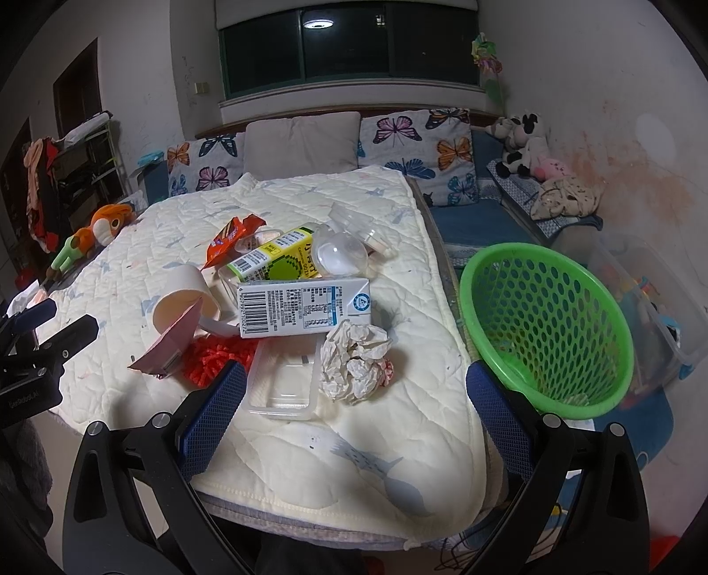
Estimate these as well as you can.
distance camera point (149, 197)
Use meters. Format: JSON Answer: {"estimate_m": 1.366}
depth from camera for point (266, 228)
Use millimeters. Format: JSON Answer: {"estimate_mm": 446}
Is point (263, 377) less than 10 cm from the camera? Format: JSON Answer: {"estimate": false}
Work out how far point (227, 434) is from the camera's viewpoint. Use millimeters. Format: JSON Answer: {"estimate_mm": 182}
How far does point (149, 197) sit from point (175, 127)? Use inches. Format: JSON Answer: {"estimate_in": 19.6}
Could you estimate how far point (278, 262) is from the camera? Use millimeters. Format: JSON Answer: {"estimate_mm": 289}
